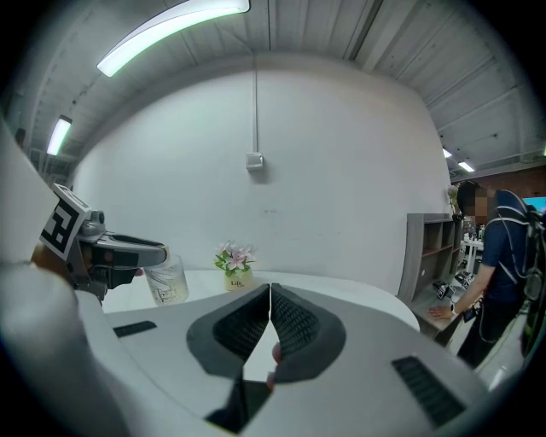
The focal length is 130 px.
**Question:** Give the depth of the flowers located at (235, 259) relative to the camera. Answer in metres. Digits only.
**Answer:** 0.416

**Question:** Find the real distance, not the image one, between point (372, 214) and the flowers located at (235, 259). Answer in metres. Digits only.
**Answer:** 0.740

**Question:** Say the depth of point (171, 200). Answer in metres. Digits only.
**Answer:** 0.644

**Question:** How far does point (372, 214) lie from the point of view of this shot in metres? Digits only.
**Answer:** 0.628

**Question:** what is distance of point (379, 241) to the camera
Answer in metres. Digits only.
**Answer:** 0.631

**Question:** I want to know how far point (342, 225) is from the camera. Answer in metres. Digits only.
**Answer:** 0.633

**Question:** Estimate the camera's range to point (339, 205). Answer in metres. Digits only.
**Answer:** 0.631

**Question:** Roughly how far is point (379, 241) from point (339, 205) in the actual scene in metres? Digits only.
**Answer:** 0.346

